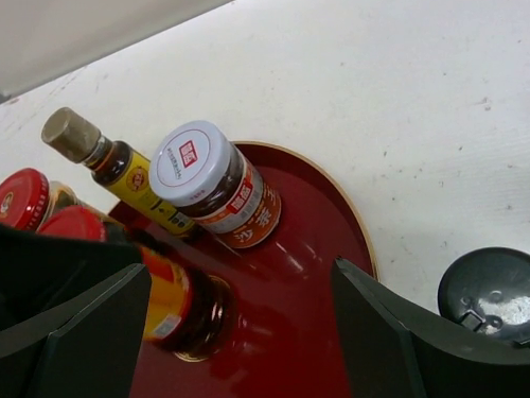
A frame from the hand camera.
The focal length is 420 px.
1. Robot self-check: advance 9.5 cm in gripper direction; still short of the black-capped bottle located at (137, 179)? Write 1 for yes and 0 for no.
1
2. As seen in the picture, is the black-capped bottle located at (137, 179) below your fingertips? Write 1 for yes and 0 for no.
0
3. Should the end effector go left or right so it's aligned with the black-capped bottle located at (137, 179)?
left
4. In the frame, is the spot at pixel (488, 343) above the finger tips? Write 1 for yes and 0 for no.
0
